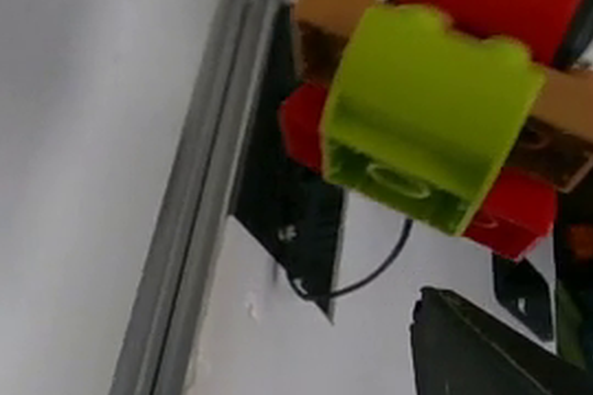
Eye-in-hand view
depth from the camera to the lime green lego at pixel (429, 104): 6in
